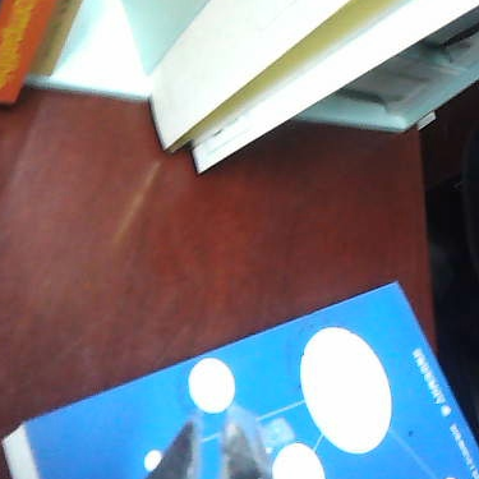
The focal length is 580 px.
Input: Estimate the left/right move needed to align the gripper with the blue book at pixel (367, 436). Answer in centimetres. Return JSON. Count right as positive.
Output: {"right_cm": 6}
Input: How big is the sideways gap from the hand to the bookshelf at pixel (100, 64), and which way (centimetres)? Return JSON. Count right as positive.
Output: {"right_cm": -8}
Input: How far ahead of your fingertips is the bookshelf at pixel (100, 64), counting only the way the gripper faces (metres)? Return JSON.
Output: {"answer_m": 0.25}
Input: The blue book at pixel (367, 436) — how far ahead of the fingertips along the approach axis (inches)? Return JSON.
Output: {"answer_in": 5}
